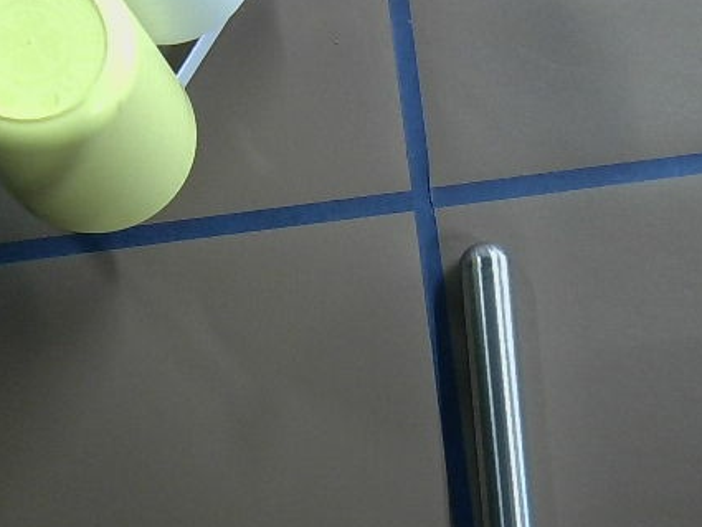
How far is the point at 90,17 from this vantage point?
0.712ft

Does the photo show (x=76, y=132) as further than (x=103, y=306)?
No

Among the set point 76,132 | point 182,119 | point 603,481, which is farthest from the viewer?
point 603,481

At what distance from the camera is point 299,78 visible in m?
0.369

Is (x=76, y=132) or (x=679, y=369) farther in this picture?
(x=679, y=369)

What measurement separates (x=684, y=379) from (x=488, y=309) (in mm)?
102

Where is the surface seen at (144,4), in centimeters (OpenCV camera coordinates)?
(-6.9, -8.7, 26.5)

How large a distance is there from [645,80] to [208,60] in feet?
0.674

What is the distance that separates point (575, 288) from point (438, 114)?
10.4cm

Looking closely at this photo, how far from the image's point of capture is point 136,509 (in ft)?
1.187

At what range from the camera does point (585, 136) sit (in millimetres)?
364

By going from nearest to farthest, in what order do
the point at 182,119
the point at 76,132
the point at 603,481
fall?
the point at 76,132, the point at 182,119, the point at 603,481

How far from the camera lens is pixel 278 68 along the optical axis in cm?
37.0

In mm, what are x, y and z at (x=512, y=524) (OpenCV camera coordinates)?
(74, 119, 343)

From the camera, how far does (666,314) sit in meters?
0.359

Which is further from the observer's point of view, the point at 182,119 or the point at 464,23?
the point at 464,23

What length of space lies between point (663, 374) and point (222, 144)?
9.26 inches

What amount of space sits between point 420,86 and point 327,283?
0.336 feet

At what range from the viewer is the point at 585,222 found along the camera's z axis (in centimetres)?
36.3

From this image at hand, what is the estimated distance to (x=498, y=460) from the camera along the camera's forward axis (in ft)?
1.134

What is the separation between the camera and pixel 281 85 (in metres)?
0.370

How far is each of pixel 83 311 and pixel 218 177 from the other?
0.297 feet

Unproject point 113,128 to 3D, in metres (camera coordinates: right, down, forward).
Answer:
(-0.068, -0.039, 0.226)
